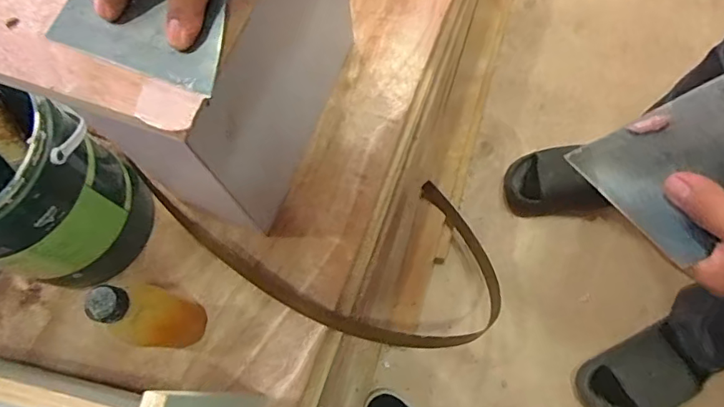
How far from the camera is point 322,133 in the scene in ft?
2.135

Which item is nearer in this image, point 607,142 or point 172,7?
point 172,7

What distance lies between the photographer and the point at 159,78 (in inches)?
11.09

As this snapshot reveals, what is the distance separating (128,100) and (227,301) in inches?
13.75

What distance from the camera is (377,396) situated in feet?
2.690

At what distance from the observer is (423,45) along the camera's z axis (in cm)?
68.3

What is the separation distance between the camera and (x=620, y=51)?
1.011m

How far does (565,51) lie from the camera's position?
1.042m

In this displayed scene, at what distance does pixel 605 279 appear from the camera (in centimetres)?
88.3

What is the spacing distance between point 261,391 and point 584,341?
0.581m

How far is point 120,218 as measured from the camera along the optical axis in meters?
0.544

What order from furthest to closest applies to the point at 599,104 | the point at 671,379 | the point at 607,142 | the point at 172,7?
the point at 599,104, the point at 671,379, the point at 607,142, the point at 172,7

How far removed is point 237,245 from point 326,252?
11.0cm

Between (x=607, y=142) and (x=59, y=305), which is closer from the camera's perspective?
(x=607, y=142)

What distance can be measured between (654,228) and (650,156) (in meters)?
0.049

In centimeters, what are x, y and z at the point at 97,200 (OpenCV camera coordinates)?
(-27.0, -0.3, 50.2)

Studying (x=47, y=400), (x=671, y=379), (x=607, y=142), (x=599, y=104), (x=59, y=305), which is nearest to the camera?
(x=607, y=142)

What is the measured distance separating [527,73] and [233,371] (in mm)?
822

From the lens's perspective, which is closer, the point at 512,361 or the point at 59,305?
the point at 59,305

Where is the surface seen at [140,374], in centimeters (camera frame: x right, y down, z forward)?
(-25.2, 19.5, 56.1)

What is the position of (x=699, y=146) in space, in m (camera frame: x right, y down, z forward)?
(0.215, -0.036, 0.313)

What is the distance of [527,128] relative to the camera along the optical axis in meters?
0.995

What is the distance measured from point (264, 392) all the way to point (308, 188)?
24.4 cm
